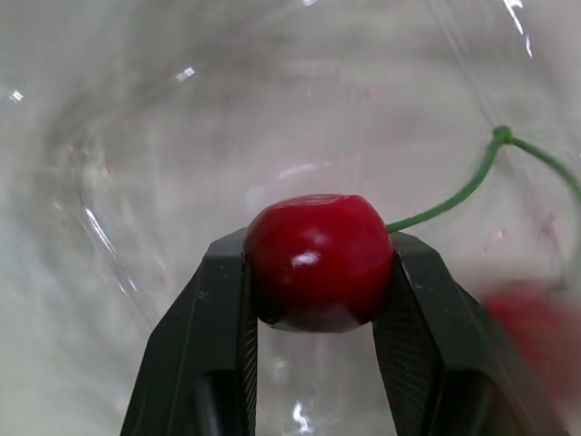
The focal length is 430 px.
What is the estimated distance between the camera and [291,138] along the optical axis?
0.106 meters

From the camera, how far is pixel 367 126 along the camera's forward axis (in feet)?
0.340

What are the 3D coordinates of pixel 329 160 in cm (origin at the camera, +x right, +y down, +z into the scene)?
(1.0, -1.4, 10.6)

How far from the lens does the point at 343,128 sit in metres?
0.104

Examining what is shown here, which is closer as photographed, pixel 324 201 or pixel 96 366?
pixel 324 201

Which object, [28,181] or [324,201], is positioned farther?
[28,181]

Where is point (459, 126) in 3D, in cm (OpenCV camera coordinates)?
(4.0, -2.1, 10.2)

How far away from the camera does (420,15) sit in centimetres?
9.8

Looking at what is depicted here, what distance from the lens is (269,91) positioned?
10.4 cm

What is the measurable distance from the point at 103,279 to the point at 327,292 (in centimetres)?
7.2

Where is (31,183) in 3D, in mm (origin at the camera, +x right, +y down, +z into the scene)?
(-69, -9, 111)

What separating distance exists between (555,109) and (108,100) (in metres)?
0.107

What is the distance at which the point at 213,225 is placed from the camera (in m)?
0.112

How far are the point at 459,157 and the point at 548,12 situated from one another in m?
0.036

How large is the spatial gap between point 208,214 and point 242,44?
0.141 feet

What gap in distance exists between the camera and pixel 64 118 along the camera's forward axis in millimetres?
107

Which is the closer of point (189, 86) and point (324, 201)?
point (324, 201)

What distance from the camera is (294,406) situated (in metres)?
0.118

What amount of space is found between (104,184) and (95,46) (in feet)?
0.114

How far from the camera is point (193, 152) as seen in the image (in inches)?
4.23

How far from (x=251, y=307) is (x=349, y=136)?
0.168 feet
